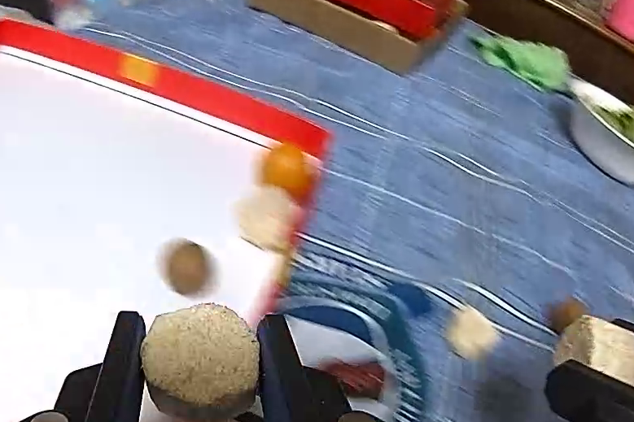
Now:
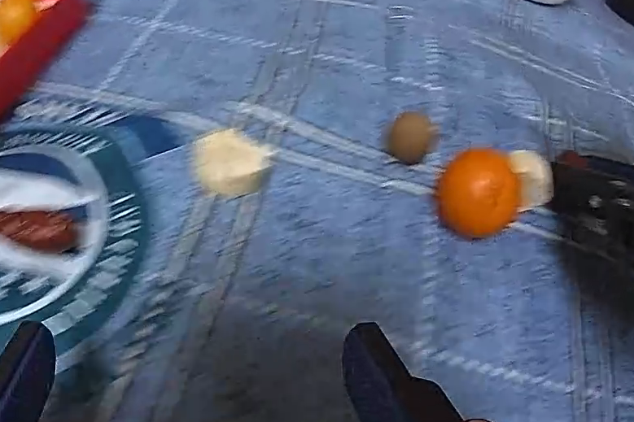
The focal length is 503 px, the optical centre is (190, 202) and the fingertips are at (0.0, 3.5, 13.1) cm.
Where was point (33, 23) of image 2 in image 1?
[306, 179]
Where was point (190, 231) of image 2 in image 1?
[451, 385]
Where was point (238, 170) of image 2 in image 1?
[480, 341]
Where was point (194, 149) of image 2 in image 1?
[448, 320]
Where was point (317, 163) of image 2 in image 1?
[518, 336]
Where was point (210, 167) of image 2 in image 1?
[462, 337]
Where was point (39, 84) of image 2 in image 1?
[303, 236]
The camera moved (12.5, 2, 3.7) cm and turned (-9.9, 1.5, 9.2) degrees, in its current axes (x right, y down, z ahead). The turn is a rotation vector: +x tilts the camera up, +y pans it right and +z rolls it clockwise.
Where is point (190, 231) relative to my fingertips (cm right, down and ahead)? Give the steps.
In image 1: (451, 385)
Lens distortion: too large to triangulate
Depth ~ 17.6 cm
Right of the camera = (x - centre x) * depth / focal length = (190 - 190) * 17.6 / 503 = 0.0 cm
Down from the camera = (y - centre y) * depth / focal length = (231 - 202) * 17.6 / 503 = 1.0 cm
From the fingertips = (right, down, depth) - fingertips = (0.0, 1.0, 17.6) - (0.0, 3.5, 13.1) = (0.0, -2.5, 4.5) cm
If I closed now, would that point be between the fingertips? no
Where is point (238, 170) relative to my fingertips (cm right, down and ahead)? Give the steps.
In image 1: (480, 341)
Lens distortion: too large to triangulate
Depth ~ 18.0 cm
Right of the camera = (x - centre x) * depth / focal length = (238 - 190) * 18.0 / 503 = 1.7 cm
Down from the camera = (y - centre y) * depth / focal length = (170 - 202) * 18.0 / 503 = -1.1 cm
From the fingertips = (right, down, depth) - fingertips = (1.7, -1.1, 18.0) - (0.0, 3.5, 13.1) = (1.7, -4.6, 4.9) cm
If I closed now, would that point be between the fingertips? no
